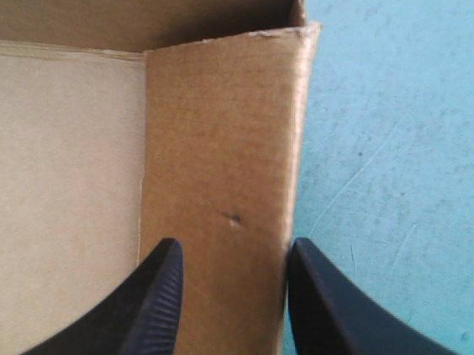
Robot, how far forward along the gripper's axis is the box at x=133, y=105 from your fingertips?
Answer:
Around 11.3 centimeters
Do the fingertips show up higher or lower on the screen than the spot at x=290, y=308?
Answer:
Higher
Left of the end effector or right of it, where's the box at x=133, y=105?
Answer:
Left
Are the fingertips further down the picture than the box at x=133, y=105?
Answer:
Yes
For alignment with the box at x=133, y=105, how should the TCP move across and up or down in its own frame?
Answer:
5.2 centimeters left, 2.2 centimeters up
